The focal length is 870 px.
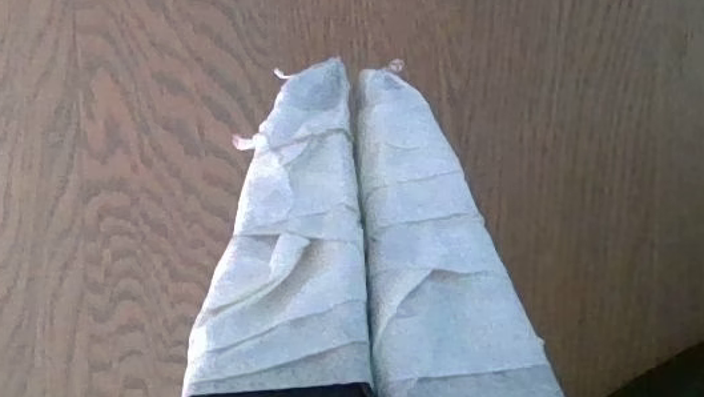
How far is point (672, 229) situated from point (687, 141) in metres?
0.060

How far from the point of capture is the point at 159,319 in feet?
1.983

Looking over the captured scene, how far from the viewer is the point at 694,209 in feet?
1.987

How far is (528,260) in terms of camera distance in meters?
0.607

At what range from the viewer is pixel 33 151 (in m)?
0.580

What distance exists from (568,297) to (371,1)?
241 millimetres

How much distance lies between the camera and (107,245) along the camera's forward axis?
0.594 m

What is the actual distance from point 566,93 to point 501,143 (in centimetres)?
5.4

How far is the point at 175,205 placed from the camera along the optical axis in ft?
1.938

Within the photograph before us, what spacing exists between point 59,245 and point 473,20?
323mm

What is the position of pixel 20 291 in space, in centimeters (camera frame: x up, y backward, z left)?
(-6.6, -59.7, 23.5)

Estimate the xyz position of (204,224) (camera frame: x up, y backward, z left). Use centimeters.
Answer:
(-1.7, -59.4, 10.3)

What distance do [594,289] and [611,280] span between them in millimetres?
13

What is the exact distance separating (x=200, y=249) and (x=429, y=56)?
20.5cm

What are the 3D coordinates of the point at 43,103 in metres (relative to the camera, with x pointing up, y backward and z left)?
(0.066, -0.574, 0.213)

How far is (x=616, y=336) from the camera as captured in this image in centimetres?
61.9

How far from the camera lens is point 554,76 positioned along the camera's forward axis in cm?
58.6

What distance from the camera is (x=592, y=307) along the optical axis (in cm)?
61.5
